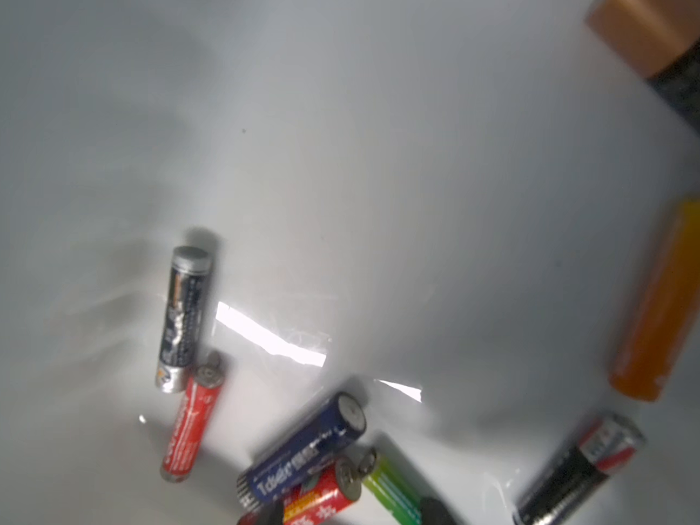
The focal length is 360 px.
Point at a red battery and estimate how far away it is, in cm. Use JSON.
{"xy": [206, 381], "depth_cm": 11.3}
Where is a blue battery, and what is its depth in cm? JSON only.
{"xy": [307, 451], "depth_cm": 11.0}
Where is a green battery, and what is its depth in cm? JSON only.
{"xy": [397, 496], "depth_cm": 11.4}
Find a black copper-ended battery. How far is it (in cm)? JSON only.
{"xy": [671, 21], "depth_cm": 6.3}
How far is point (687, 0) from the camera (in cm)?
6.2
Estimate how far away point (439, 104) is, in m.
0.081
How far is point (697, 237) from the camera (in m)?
0.076
